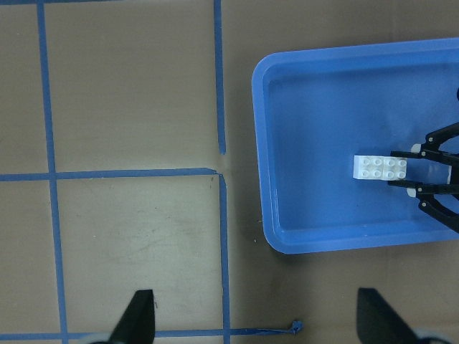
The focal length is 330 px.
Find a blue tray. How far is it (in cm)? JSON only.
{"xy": [328, 105], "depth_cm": 46.2}
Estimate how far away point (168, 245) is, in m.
0.483
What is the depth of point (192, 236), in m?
0.482
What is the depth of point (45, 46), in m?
0.458
